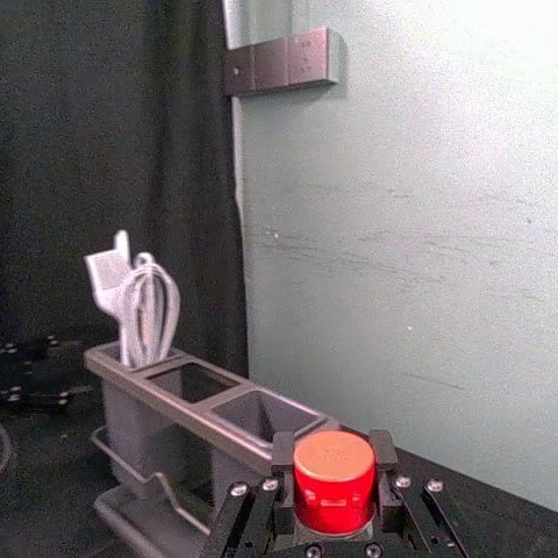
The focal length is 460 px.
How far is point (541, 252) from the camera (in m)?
0.668
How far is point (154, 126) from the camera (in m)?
0.904
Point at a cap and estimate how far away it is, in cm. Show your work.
Position in the image: (335, 479)
Endpoints: (294, 483), (376, 483)
Size in pixels = 376 - 294 = 82 px
Physical size ≈ 2.5 cm
Distance = focal length * physical size / size in pixels = 460 * 2.5 / 82 = 14.0 cm
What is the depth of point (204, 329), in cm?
104.7
